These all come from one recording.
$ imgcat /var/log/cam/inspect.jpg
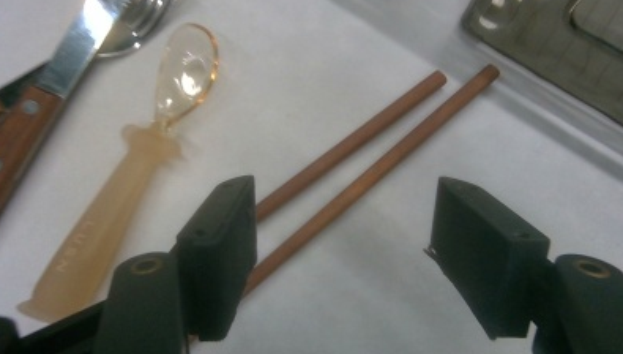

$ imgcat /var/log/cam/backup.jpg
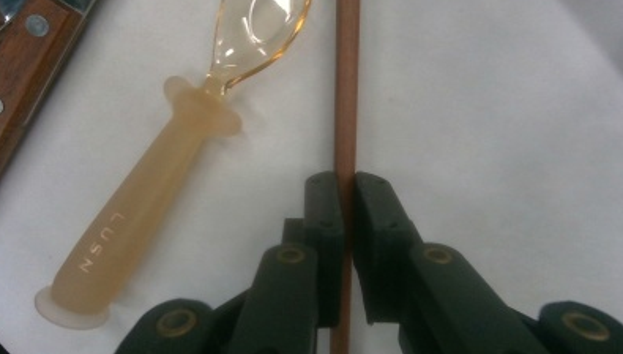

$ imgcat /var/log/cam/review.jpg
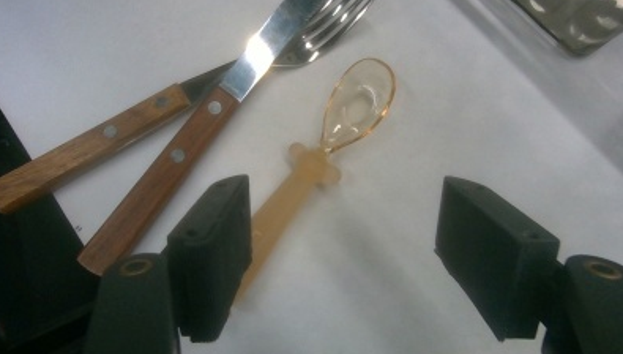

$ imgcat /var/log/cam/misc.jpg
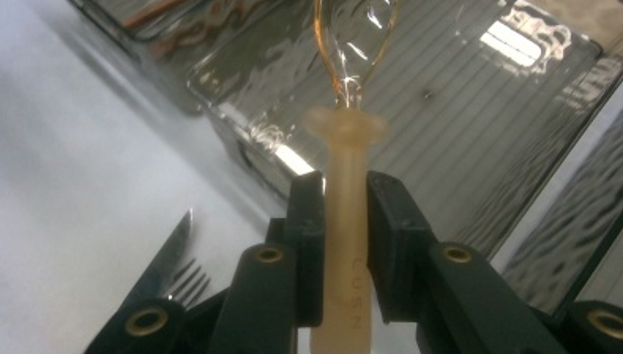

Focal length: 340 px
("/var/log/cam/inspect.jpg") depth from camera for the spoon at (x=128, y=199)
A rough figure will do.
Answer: 14 cm
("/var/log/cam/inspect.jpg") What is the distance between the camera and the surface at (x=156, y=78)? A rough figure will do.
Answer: 16 cm
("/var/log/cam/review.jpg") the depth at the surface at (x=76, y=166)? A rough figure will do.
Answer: 15 cm
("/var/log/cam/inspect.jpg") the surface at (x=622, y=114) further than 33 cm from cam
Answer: No
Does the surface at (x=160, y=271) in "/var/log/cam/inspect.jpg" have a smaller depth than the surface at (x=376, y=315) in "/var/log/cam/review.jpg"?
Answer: Yes
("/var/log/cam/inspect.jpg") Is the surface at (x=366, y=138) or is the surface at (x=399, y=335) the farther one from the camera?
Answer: The surface at (x=366, y=138)
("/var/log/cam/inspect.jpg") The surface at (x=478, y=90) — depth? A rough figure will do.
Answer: 16 cm
